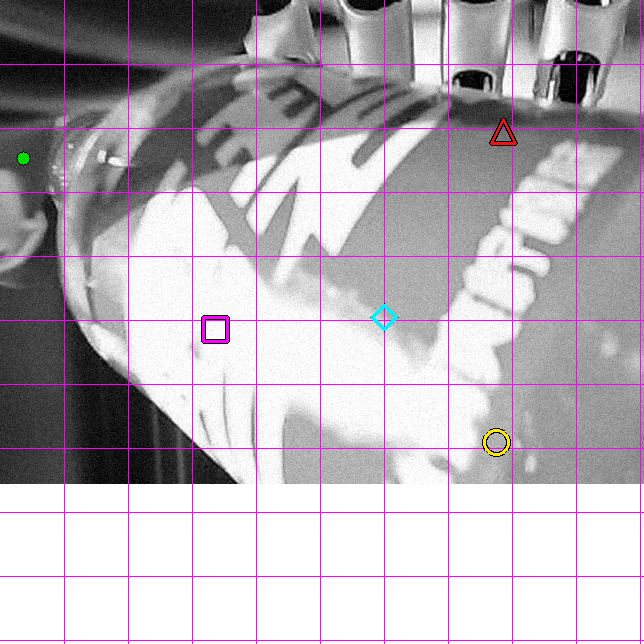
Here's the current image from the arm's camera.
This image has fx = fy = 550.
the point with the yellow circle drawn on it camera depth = 0.054 m
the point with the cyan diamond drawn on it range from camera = 0.063 m
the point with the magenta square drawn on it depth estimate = 0.079 m
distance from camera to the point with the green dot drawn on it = 0.088 m
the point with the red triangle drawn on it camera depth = 0.069 m
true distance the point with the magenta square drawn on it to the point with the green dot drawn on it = 0.040 m
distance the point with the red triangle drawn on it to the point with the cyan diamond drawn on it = 0.029 m
